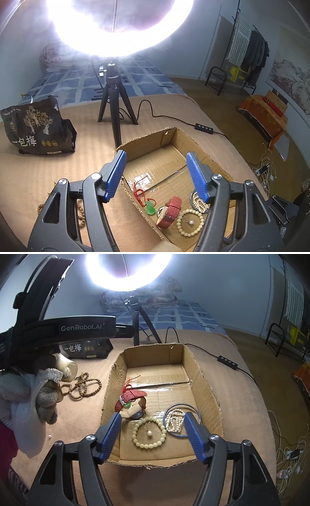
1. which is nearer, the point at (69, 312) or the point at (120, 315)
The point at (69, 312)
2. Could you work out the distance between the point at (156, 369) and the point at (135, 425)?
16.1 centimeters
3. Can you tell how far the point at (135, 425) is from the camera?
20.3 centimeters
